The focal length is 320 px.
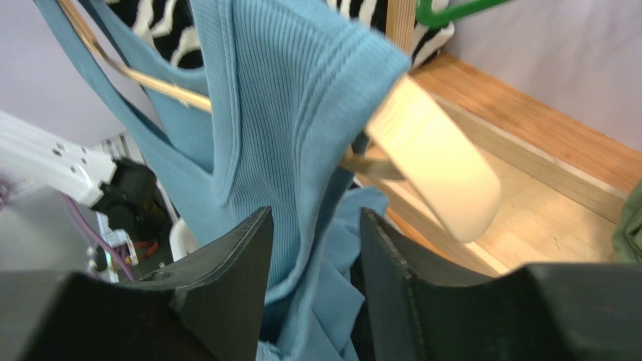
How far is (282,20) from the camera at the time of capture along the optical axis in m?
0.119

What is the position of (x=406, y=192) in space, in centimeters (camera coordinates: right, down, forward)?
(13.8, 2.0, 50.2)

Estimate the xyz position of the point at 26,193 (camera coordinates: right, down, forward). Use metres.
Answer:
(-0.600, 0.030, 0.661)

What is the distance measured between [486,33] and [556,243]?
1.567 ft

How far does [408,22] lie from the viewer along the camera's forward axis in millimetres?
480

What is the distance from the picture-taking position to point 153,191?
49.3cm

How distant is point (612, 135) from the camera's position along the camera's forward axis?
0.591m

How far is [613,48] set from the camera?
0.531 m

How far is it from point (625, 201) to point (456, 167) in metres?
0.526

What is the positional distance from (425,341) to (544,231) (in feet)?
1.781

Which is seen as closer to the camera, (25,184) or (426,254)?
(426,254)

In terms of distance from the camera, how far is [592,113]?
0.604 metres

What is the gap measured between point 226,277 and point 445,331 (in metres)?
0.047

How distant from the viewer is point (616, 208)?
18.63 inches

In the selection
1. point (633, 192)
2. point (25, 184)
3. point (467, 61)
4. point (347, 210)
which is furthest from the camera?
point (467, 61)

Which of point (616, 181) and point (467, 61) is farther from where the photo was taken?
point (467, 61)

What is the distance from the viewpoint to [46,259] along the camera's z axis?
1.819ft
